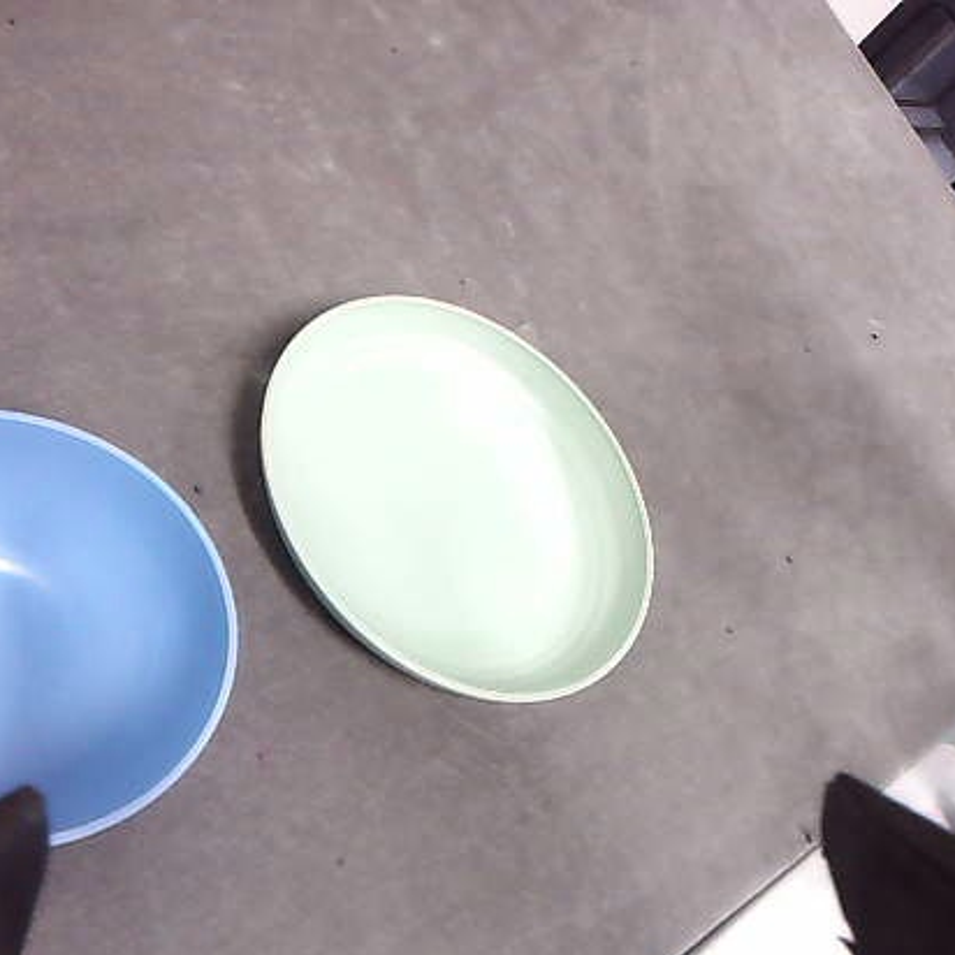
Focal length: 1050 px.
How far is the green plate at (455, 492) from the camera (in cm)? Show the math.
Physical span ≈ 19.8 cm
Edge pixels: (304, 327), (606, 673)
Apparent span = √((606 - 304)² + (673 - 327)²) = 459 px
Distance = focal length × physical span / apparent span = 1050 × 19.8 / 459 = 45.3 cm
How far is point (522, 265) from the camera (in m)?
0.590
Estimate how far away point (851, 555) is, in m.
0.633
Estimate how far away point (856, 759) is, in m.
0.554
